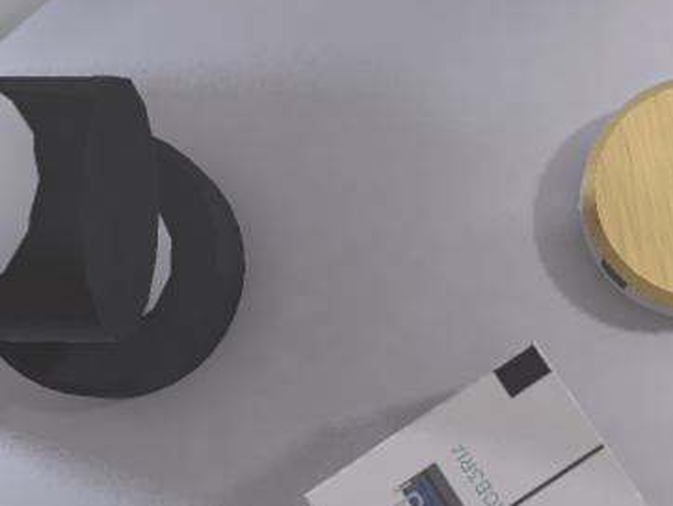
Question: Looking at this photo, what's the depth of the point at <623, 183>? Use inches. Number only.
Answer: 18.5

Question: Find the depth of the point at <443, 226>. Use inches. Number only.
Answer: 20.1

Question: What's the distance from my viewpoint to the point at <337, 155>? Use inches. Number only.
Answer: 20.5

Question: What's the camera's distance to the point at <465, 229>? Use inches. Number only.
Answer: 20.1

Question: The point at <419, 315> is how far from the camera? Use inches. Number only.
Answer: 20.0

